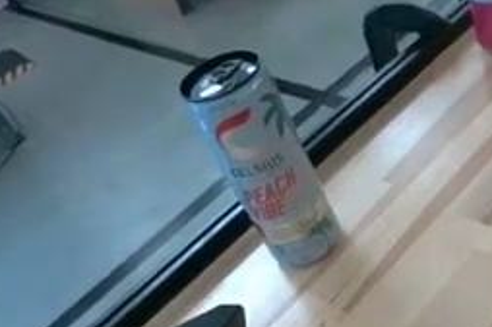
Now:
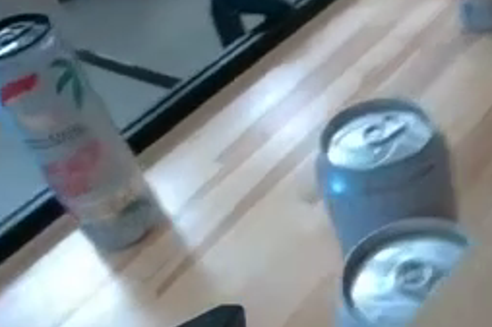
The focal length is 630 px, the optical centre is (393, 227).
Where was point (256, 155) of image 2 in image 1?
[424, 175]
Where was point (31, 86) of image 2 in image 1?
[244, 120]
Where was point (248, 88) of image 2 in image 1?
[407, 106]
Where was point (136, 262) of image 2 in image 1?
[321, 279]
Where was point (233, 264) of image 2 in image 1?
[416, 283]
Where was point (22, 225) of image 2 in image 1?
[212, 242]
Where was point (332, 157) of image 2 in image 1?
out of view
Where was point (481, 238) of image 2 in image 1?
out of view
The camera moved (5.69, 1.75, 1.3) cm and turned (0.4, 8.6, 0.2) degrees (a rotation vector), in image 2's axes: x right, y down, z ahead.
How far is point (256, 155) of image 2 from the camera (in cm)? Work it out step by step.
In image 1: (424, 175)
Lens distortion: small
Without the rotation = (424, 175) rotated by (-0.4, -8.6, -0.2) degrees = (329, 179)
Disparity in x = 329 - 256 = 73 px
Pixels from centre = 329 - 393 = -64 px
Depth = (focal length * move right - pixels from centre * move ahead) / disparity = (630 * 5.69 - (-64) * 1.3) / 73 = (3584.7 - (-83.2)) / 73 = 3667.9 / 73 = 50.2 cm
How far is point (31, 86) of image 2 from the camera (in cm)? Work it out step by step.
In image 1: (244, 120)
Lens distortion: small
Without the rotation = (244, 120) rotated by (-0.4, -8.6, -0.2) degrees = (140, 120)
Disparity in x = 140 - 31 = 109 px
Pixels from centre = 140 - 393 = -253 px
Depth = (focal length * move right - pixels from centre * move ahead) / disparity = (630 * 5.69 - (-253) * 1.3) / 109 = (3584.7 - (-328.9)) / 109 = 3913.6 / 109 = 35.9 cm
